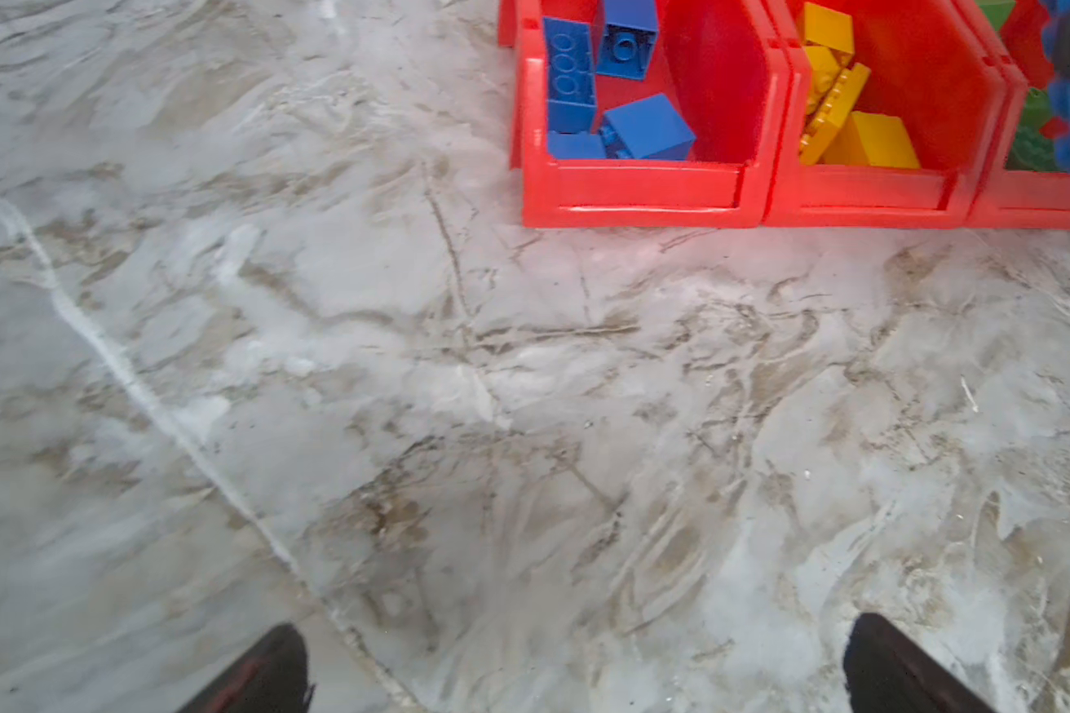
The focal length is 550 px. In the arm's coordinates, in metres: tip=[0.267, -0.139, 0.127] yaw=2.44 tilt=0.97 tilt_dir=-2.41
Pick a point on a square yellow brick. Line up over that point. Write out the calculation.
Square yellow brick: at (874, 139)
Spot straight below the gripper: (504, 663)
Error right in the picture ~ 0.190 m
Error up in the picture ~ 0.238 m
Picture right, in the arm's axes = (cos(yaw), sin(yaw)) = (cos(2.44), sin(2.44)) = (-0.764, 0.645)
Picture up, in the arm's axes = (-sin(yaw), cos(yaw)) = (-0.645, -0.764)
Move = error right * picture right + error up * picture up = 0.190 * (-0.764, 0.645) + 0.238 * (-0.645, -0.764) = (-0.299, -0.059) m
New position = tip + move = (0.267, -0.139) + (-0.299, -0.059) = (-0.032, -0.198) m
Distance to move = sqrt((-0.299)**2 + (-0.059)**2) = 0.305 m
Lined up before moving (within 0.02 m)? 0.305 >= 0.02, so no
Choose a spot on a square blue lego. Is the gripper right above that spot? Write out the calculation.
Square blue lego: at (624, 17)
Spot straight below the gripper: (504, 663)
Error right in the picture ~ 0.049 m
Error up in the picture ~ 0.302 m
Picture right, in the arm's axes = (cos(yaw), sin(yaw)) = (cos(2.44), sin(2.44)) = (-0.764, 0.645)
Picture up, in the arm's axes = (-sin(yaw), cos(yaw)) = (-0.645, -0.764)
Move = error right * picture right + error up * picture up = 0.049 * (-0.764, 0.645) + 0.302 * (-0.645, -0.764) = (-0.232, -0.199) m
New position = tip + move = (0.267, -0.139) + (-0.232, -0.199) = (0.035, -0.338) m
Distance to move = sqrt((-0.232)**2 + (-0.199)**2) = 0.306 m
Lined up (within 0.02 m)? 0.306 >= 0.02, so no
